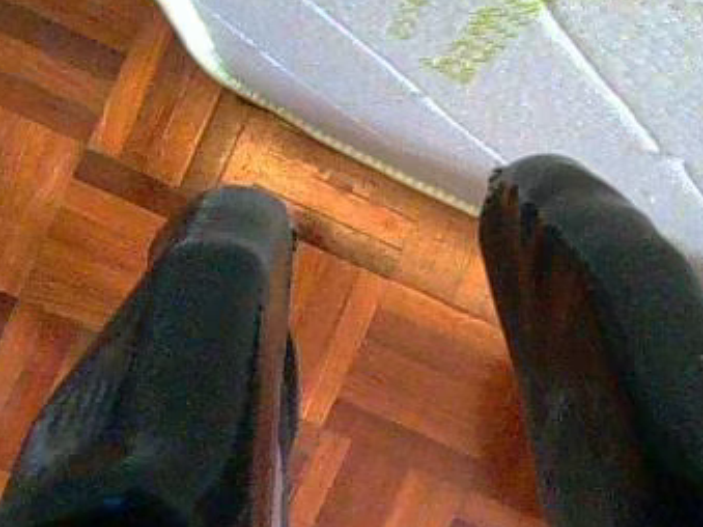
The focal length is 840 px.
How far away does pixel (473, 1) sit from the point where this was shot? 24.0 centimeters
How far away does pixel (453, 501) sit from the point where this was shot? 70.1 centimeters
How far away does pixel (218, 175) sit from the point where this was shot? 66.6 centimeters
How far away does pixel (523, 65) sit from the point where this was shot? 26.8 centimeters
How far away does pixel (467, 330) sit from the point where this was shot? 69.7 centimeters
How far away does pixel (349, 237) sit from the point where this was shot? 68.6 centimeters
